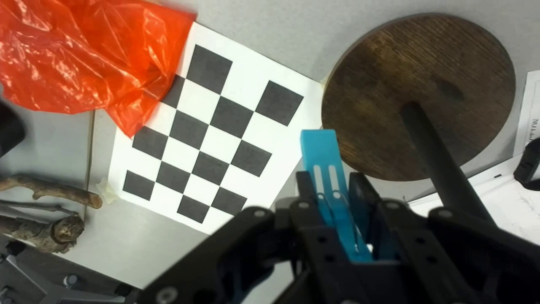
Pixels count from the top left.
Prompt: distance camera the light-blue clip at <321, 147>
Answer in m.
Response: 0.189 m

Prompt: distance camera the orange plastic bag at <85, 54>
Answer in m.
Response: 0.308 m

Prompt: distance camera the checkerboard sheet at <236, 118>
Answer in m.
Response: 0.345 m

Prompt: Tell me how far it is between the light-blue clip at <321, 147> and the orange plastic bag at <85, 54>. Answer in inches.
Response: 10.4 in

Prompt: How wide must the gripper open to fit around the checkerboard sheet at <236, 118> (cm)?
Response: 17.4 cm

